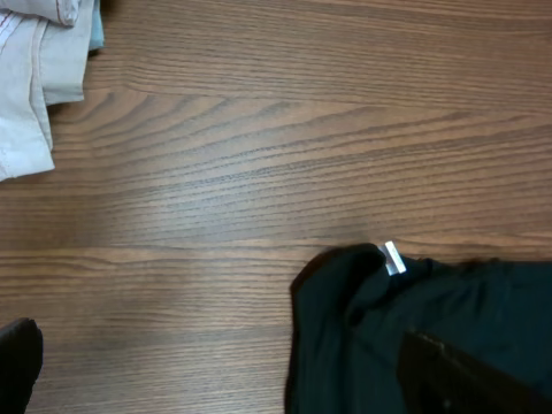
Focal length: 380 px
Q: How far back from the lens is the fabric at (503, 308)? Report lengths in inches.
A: About 14.1 inches
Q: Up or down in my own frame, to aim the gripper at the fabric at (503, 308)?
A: Down
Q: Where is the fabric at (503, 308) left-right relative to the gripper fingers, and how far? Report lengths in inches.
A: 10.8 inches to the right
